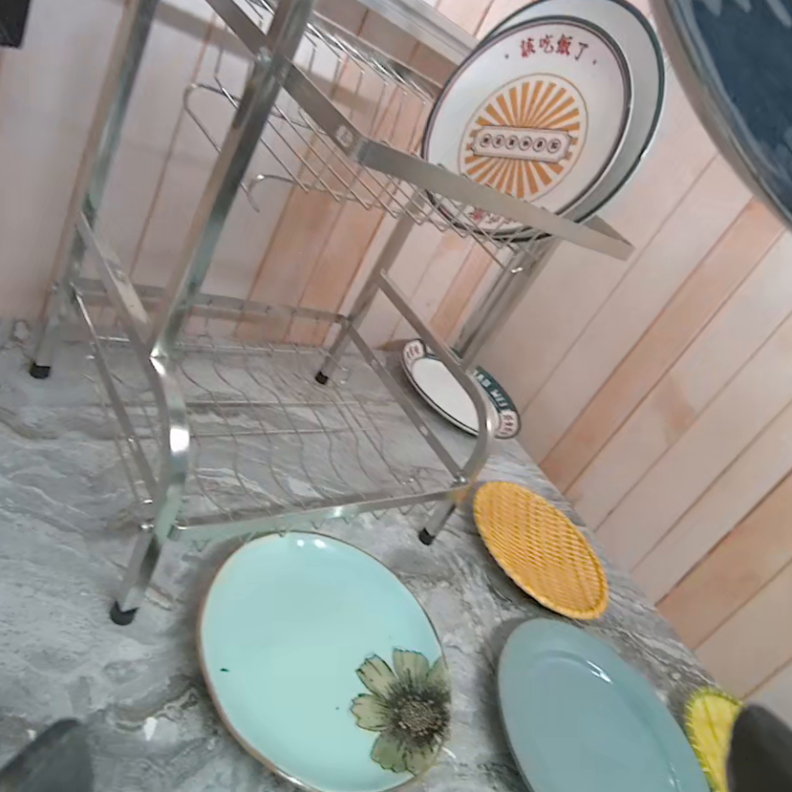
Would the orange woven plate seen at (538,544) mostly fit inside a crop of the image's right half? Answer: yes
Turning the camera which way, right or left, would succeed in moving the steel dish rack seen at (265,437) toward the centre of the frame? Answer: left
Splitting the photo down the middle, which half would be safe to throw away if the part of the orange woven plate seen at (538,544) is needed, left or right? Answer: left
